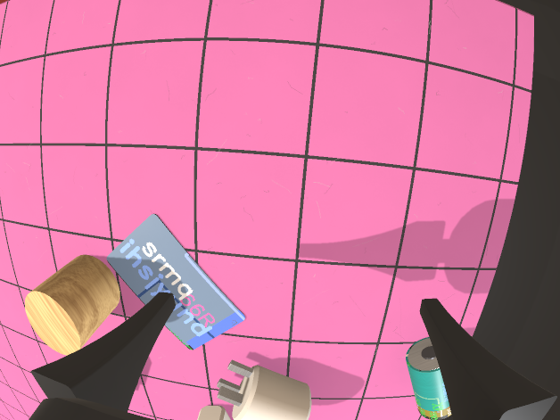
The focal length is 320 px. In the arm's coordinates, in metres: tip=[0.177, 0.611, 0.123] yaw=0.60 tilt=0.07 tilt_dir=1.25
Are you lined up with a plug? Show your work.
Plug: at (265, 395)
Going straight down, the gripper lands at: (296, 250)
Gap right in the image: about -0.020 m
Gap up in the image: about -0.083 m
Image right, in the arm's axes = (cos(yaw), sin(yaw)) = (cos(0.60), sin(0.60)) = (0.825, 0.565)
Image up, in the arm's axes = (-sin(yaw), cos(yaw)) = (-0.565, 0.825)
Move = gap right * image right + gap up * image up = -0.020 * (0.825, 0.565) + (-0.083) * (-0.565, 0.825) = (0.030, -0.080) m
New position = tip + move = (0.177, 0.611) + (0.030, -0.080) = (0.207, 0.531) m
Length of the move = sqrt(0.030^2 + (-0.080)^2) = 0.085 m
Lined up (within 0.02 m)? 0.085 >= 0.02, so no
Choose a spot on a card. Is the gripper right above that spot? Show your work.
Card: at (177, 274)
Going straight down, the gripper lands at: (296, 250)
Gap right in the image: about -0.073 m
Gap up in the image: about -0.016 m
Image right, in the arm's axes = (cos(yaw), sin(yaw)) = (cos(0.60), sin(0.60)) = (0.825, 0.565)
Image up, in the arm's axes = (-sin(yaw), cos(yaw)) = (-0.565, 0.825)
Move = gap right * image right + gap up * image up = -0.073 * (0.825, 0.565) + (-0.016) * (-0.565, 0.825) = (-0.051, -0.054) m
New position = tip + move = (0.177, 0.611) + (-0.051, -0.054) = (0.126, 0.557) m
Length of the move = sqrt((-0.051)^2 + (-0.054)^2) = 0.074 m
Lined up (within 0.02 m)? 0.074 >= 0.02, so no
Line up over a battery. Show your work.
Battery: at (427, 381)
Going straight down, the gripper lands at: (296, 250)
Gap right in the image: about 0.081 m
Gap up in the image: about -0.081 m
Image right, in the arm's axes = (cos(yaw), sin(yaw)) = (cos(0.60), sin(0.60)) = (0.825, 0.565)
Image up, in the arm's axes = (-sin(yaw), cos(yaw)) = (-0.565, 0.825)
Move = gap right * image right + gap up * image up = 0.081 * (0.825, 0.565) + (-0.081) * (-0.565, 0.825) = (0.113, -0.021) m
New position = tip + move = (0.177, 0.611) + (0.113, -0.021) = (0.290, 0.590) m
Length of the move = sqrt(0.113^2 + (-0.021)^2) = 0.115 m
Lined up already (within 0.02 m)? 0.115 >= 0.02, so no
